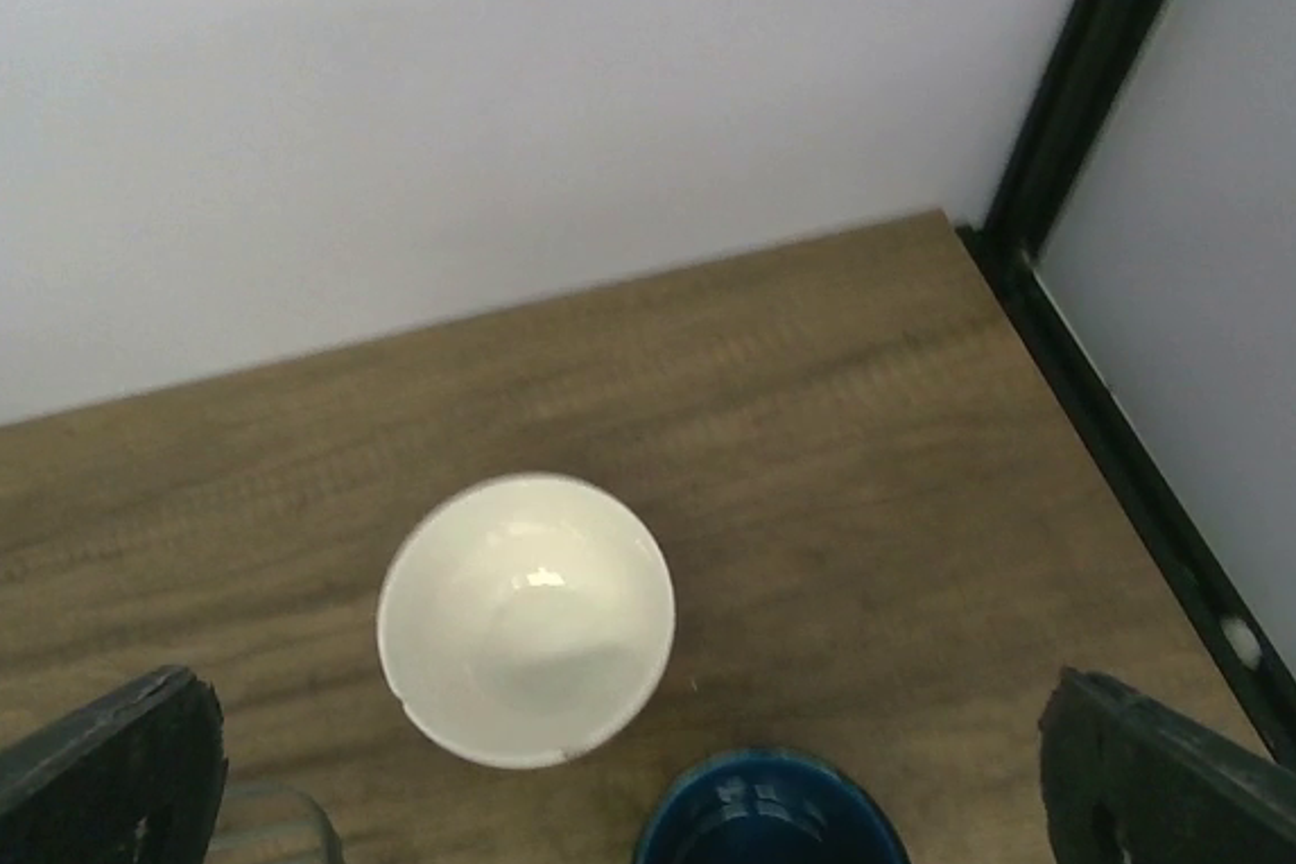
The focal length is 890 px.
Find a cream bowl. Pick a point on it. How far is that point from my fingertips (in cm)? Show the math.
Where the fingertips would meet: at (632, 723), depth ≈ 9.5 cm
Cream bowl: at (523, 618), depth ≈ 40.1 cm
Forward = object depth − fingertip depth = 40.1 − 9.5 = 30.6 cm
Right of the fingertips ≈ -4.4 cm
Down from the fingertips ≈ 6.3 cm
Distance = √(forward² + right² + down²) = √(30.6² + (-4.4)² + 6.3²) = 31.6 cm
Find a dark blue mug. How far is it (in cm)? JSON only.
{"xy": [765, 851], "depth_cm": 34.4}
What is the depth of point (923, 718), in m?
0.373
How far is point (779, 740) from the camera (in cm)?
37.3
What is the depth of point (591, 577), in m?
0.400
